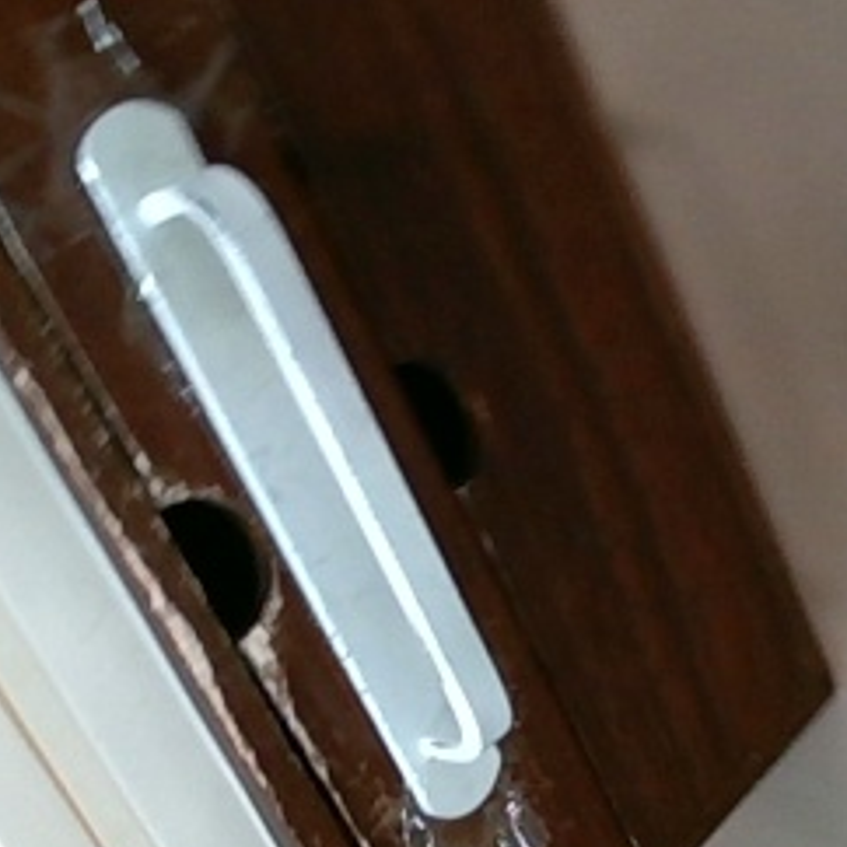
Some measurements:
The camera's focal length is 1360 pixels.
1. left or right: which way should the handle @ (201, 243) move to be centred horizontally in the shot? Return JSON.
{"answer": "right"}
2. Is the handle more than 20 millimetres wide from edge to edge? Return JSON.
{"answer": true}
